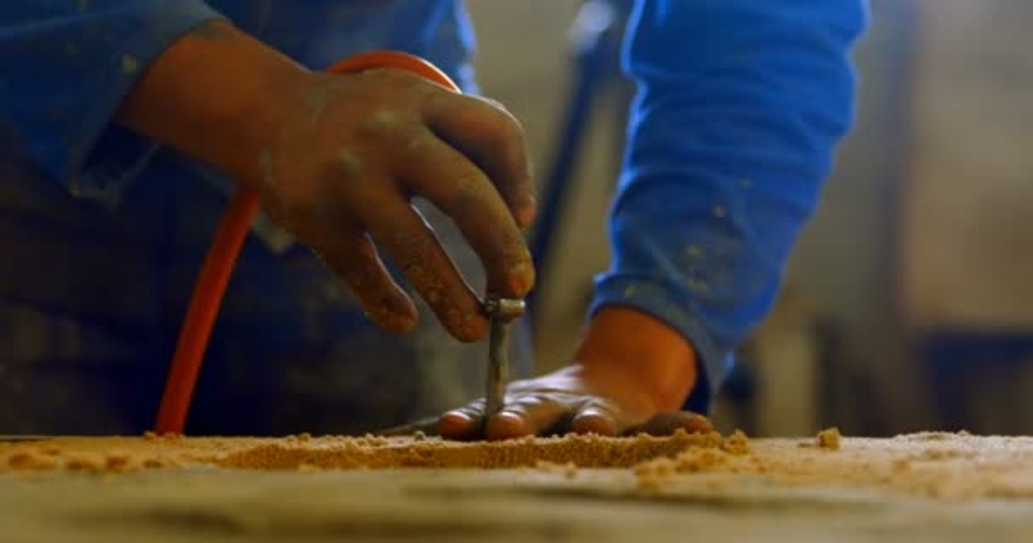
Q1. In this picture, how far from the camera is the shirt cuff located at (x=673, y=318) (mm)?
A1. 990 mm

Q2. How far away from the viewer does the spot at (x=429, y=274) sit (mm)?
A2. 748 mm

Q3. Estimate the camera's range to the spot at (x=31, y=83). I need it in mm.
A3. 808 mm

